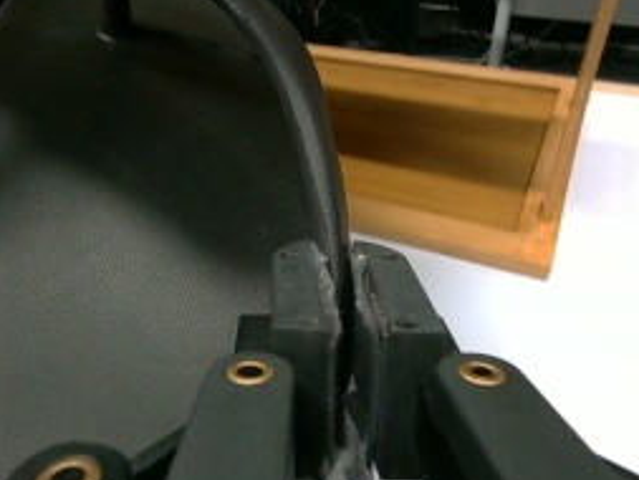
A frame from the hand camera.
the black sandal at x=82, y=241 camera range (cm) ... 16.7
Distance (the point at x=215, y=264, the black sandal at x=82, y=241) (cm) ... 4.6
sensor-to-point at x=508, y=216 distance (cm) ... 30.4
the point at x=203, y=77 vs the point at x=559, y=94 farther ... point at x=559, y=94
